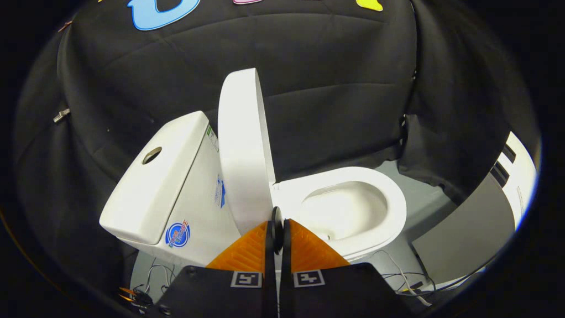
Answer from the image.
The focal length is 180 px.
[request] How far are the tank at 163,183 and the spot at 169,194 from each other, in centimetres? A rough figure will do. Write numbers in words.
[reply] Two centimetres
[request] Determine the distance from the open bowl at 346,211 to the spot at 278,85. [centimetres] A rough figure will do. Write numbers in words.
[reply] Fifty-eight centimetres
[request] please estimate depth for the spot at 392,79
[centimetres] A rough figure will do. Write numbers in words.
[reply] Seventy-one centimetres
